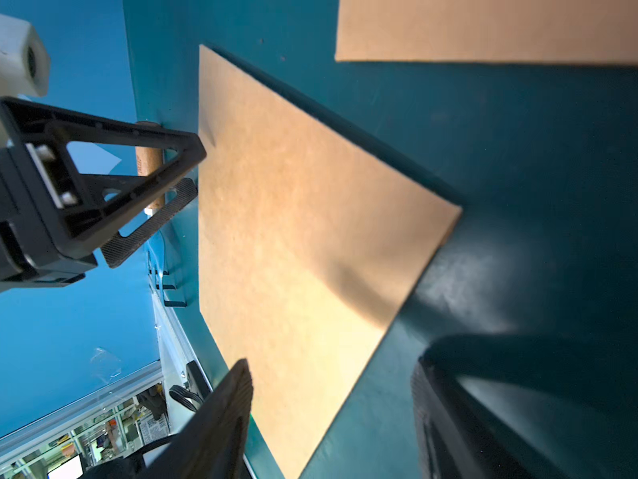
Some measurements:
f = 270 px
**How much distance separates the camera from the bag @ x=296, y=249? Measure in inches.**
5.3 in

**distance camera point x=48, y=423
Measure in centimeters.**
51.8 cm

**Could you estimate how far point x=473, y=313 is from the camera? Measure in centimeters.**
7.8 cm

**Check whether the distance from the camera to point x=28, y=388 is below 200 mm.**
no

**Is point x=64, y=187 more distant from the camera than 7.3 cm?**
yes

